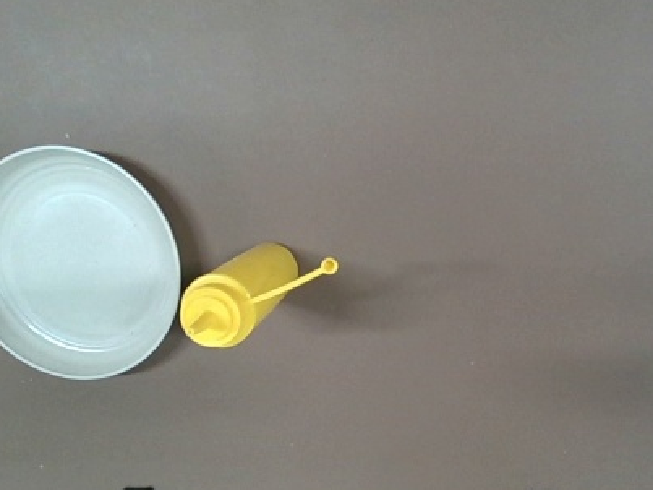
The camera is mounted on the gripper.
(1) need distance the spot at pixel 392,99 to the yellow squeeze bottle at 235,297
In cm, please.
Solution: 20.4 centimeters
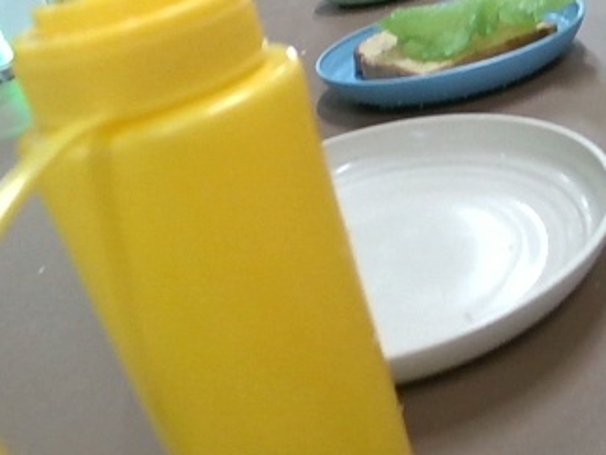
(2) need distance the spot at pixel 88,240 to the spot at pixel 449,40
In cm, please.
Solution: 41.5 centimeters
